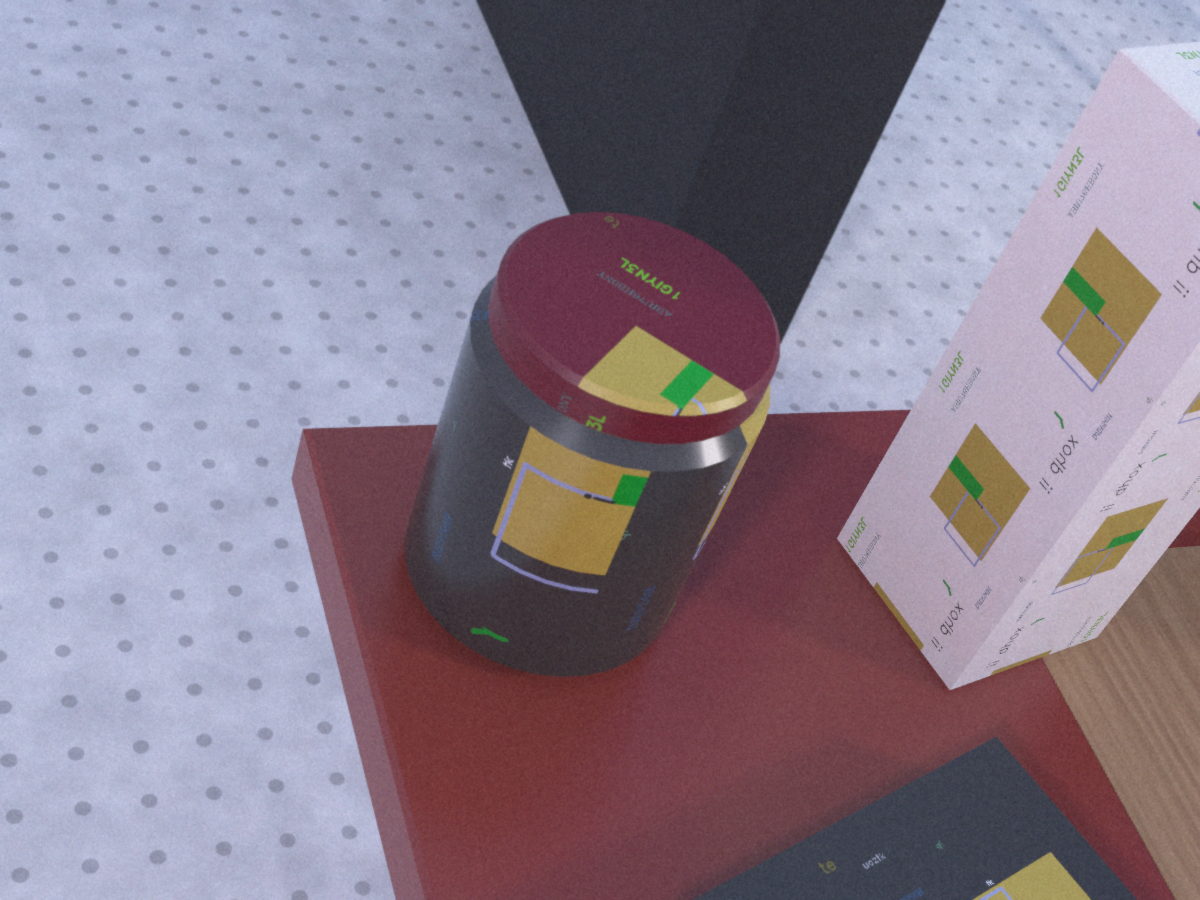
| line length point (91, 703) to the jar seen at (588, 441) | 90.1 cm |
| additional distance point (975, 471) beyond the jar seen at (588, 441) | 8.5 cm |
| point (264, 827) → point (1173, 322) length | 90.9 cm |
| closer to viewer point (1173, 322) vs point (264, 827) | point (1173, 322) |
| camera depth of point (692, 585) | 56.5 cm |
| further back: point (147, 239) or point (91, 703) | point (147, 239) |
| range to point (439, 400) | 156.8 cm |
